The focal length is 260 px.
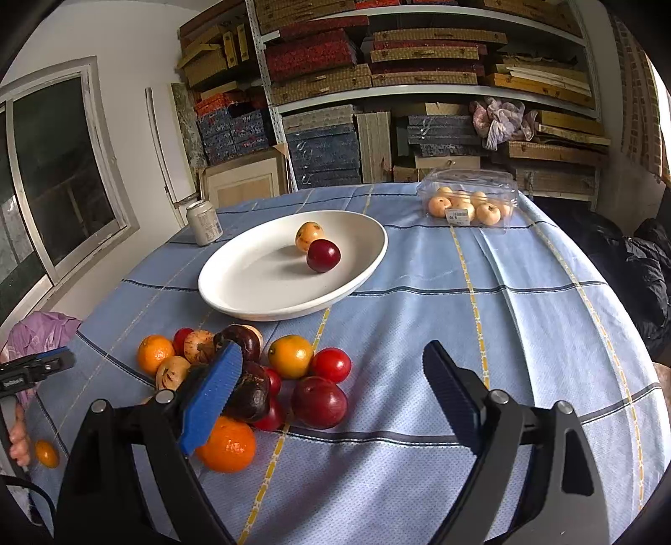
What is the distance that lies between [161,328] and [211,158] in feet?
5.292

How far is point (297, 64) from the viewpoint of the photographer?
3.065ft

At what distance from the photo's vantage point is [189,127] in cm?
132.1

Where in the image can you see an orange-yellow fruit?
[309,236]

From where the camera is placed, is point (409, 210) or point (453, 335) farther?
point (409, 210)

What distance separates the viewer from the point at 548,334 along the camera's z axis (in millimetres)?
179

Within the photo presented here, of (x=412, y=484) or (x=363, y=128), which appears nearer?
(x=412, y=484)

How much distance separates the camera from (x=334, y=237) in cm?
39.9

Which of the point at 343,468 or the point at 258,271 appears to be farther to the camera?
the point at 258,271

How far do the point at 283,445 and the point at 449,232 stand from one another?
1.187ft

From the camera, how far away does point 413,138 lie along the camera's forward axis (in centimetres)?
111.2

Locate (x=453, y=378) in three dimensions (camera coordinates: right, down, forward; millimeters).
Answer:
(44, 37, 80)

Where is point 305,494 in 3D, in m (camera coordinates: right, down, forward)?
(-0.017, 0.146, 0.125)

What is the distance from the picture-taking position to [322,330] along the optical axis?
25.4cm

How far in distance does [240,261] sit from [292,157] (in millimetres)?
1167

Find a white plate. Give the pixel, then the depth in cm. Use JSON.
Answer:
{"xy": [260, 289], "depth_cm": 32.6}

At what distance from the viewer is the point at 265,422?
16.1cm

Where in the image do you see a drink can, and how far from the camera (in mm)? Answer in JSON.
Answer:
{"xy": [204, 221], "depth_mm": 481}

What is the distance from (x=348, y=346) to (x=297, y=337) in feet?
0.166

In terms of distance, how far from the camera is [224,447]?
0.131 m

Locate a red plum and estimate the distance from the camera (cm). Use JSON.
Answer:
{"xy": [323, 255], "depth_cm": 30.6}
